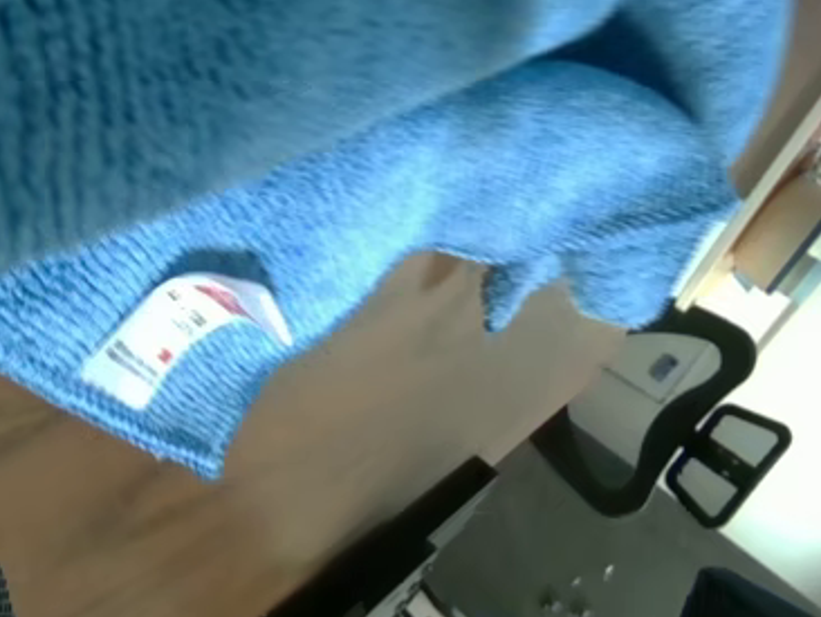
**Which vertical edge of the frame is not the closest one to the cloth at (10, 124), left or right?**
Right.

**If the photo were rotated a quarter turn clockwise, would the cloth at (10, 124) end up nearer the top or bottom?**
Top.

